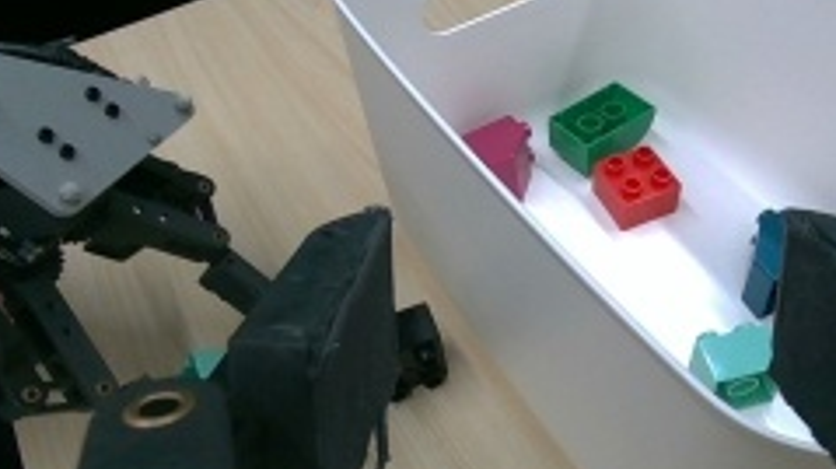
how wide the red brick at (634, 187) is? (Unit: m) Close to 0.039 metres.
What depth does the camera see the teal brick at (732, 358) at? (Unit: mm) 291 millimetres or so.
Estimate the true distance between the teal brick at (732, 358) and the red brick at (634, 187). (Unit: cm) Roughly 10.6 centimetres.
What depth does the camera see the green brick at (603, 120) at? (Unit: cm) Close to 39.6 centimetres.
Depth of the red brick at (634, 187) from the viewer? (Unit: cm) Looks like 36.7 centimetres.
